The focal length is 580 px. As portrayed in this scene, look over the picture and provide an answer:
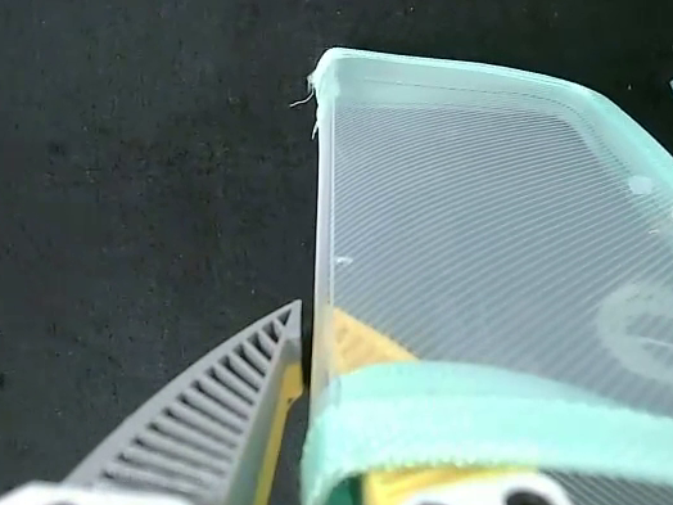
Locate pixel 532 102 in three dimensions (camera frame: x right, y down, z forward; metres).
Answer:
(0.086, -0.066, 0.255)

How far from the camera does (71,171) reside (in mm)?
293

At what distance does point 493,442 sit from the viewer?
8.6 cm

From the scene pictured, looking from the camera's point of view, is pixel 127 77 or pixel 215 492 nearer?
pixel 215 492

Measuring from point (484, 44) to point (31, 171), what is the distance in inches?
9.11

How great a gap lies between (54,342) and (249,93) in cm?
15.9

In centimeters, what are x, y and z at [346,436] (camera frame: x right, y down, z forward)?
(0.1, 2.8, 9.0)

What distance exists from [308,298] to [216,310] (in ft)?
0.153

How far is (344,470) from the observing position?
0.087 meters

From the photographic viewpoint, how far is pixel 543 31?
0.265 m

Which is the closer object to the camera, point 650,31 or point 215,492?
point 215,492

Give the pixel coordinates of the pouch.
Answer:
(482, 221)

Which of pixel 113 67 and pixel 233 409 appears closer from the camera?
pixel 233 409

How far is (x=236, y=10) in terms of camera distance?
0.280 metres

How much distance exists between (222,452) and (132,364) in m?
0.224

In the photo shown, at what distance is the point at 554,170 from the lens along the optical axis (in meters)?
0.238

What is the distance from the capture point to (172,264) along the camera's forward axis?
0.291 m

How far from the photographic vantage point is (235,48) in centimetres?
28.1
